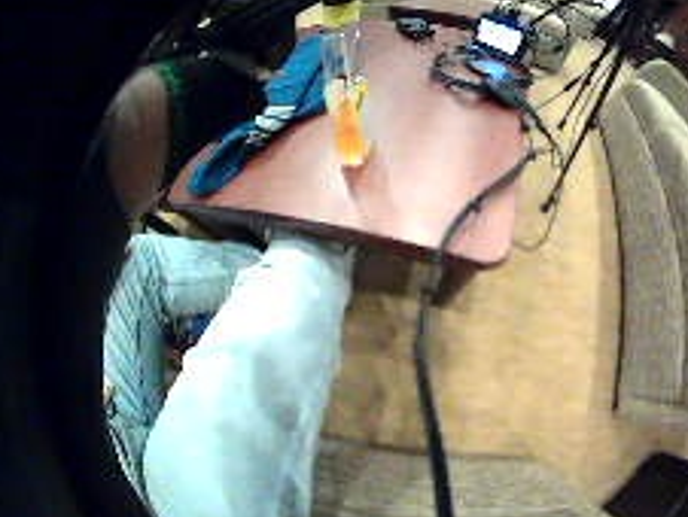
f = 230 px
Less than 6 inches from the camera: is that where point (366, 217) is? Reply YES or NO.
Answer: NO.
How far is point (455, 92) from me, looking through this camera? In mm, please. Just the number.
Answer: 337
